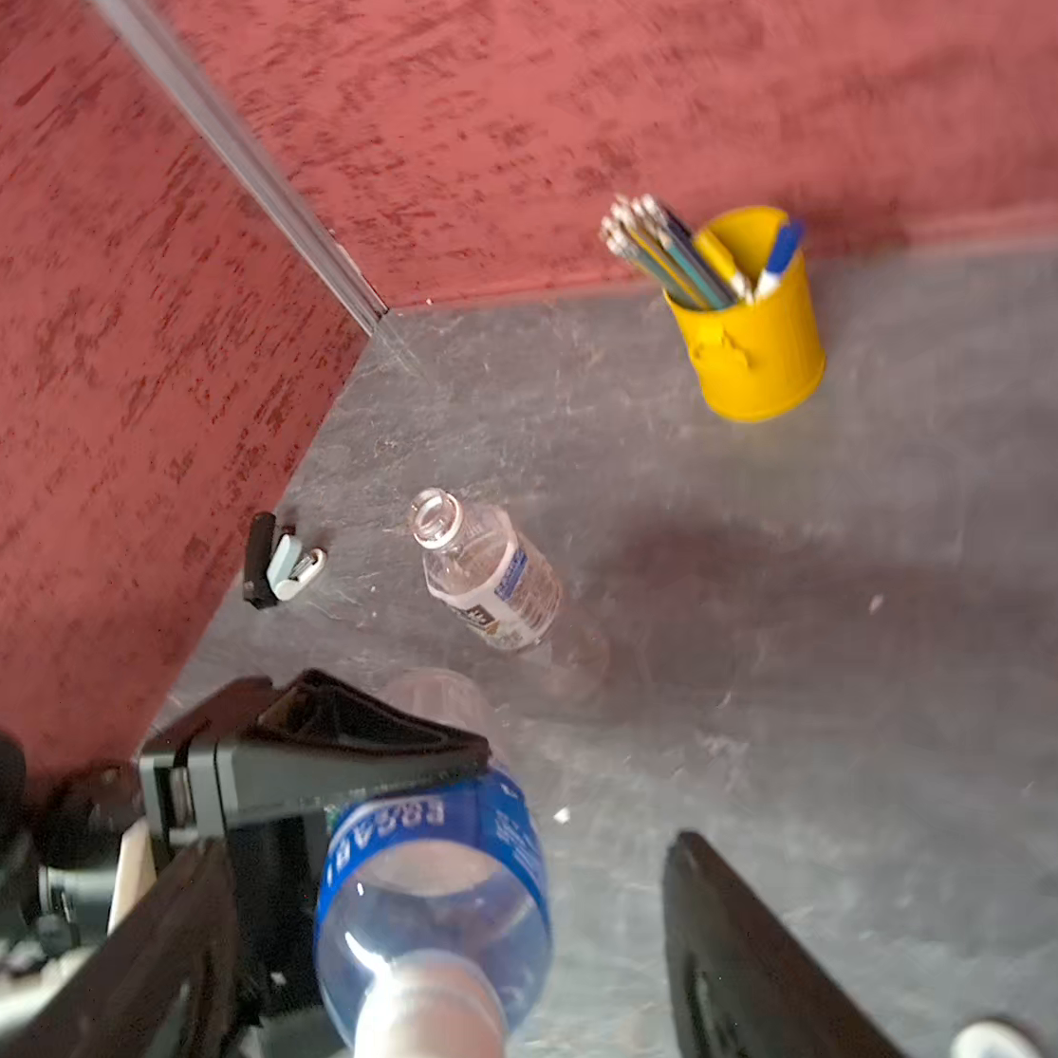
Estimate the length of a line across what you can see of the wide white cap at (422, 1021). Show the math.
True span ≈ 2.9 cm
Opposite edges: (358, 1021), (505, 1021)
Span in pixels = 505 - 358 = 147 px
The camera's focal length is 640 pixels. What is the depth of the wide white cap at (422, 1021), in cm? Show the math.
Depth = focal length · true span / span in pixels = 640 · 2.9 / 147 = 12.6 cm
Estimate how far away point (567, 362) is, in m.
0.666
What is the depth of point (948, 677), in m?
0.363
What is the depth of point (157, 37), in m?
0.694
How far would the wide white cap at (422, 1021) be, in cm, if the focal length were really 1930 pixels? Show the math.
Depth = focal length · true span / span in pixels = 1930 · 2.9 / 147 = 38.1 cm
